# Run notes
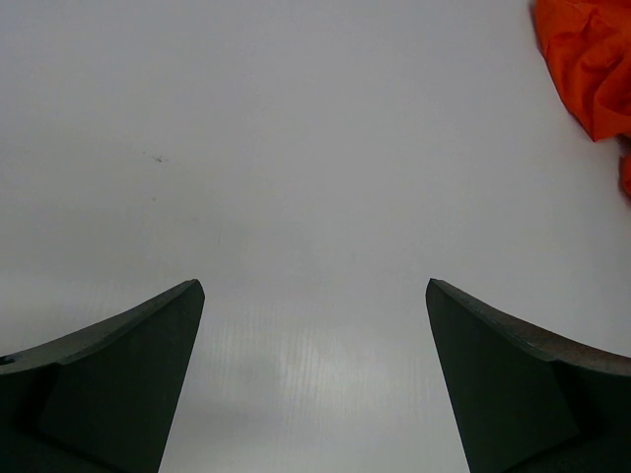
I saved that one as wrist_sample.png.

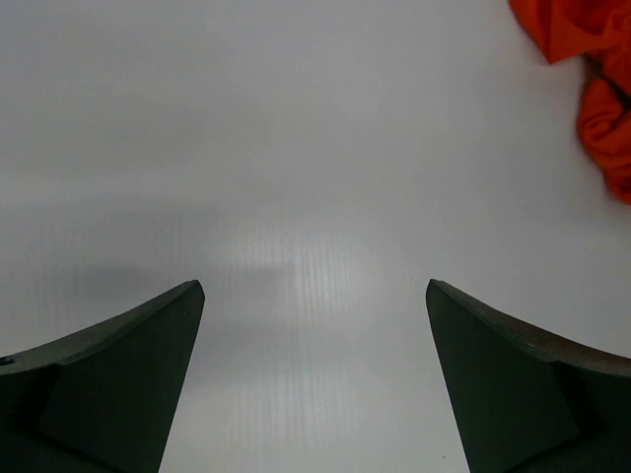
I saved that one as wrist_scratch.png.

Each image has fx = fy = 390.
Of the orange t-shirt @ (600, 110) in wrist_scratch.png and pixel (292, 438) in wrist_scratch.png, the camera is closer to pixel (292, 438) in wrist_scratch.png.
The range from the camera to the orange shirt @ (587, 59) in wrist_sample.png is 46.2 cm.
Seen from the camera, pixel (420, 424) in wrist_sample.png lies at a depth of 28.7 cm.
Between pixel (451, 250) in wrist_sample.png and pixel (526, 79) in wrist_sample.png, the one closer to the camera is pixel (451, 250) in wrist_sample.png.
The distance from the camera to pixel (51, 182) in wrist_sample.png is 26.6 cm.
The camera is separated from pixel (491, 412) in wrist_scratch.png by 9.6 cm.
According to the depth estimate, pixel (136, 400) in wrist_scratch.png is 9.8 cm from the camera.
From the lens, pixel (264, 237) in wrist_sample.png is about 29.7 cm away.
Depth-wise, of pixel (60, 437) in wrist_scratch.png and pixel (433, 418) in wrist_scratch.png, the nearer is pixel (60, 437) in wrist_scratch.png.
